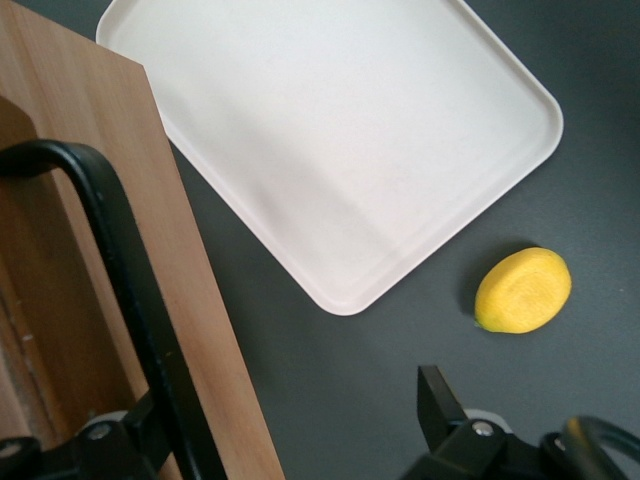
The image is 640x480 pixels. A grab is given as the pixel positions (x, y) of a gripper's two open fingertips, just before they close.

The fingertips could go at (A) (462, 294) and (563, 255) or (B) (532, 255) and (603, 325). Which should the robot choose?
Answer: A

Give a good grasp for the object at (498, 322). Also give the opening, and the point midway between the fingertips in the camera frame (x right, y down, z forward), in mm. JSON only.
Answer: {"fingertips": [[484, 250], [559, 314]], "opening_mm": 87, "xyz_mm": [173, 37, 337]}

